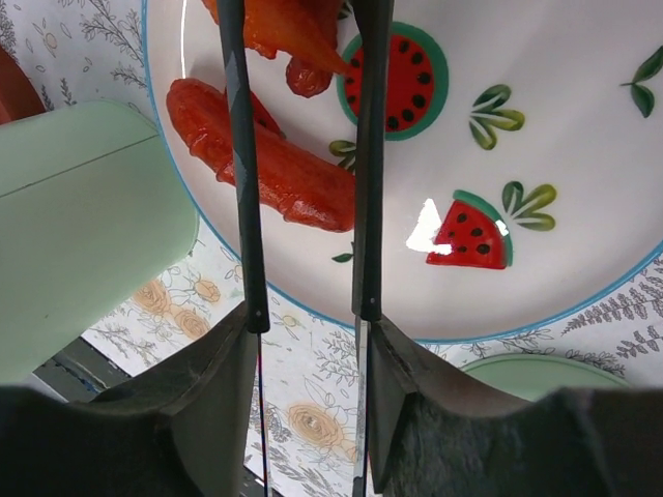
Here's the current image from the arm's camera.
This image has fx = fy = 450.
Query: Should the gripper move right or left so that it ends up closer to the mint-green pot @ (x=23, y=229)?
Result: left
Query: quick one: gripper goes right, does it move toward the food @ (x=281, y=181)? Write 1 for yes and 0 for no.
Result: 0
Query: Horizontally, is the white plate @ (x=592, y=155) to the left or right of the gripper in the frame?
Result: right
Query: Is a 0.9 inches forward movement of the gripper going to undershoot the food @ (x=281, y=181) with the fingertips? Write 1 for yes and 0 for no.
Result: 1
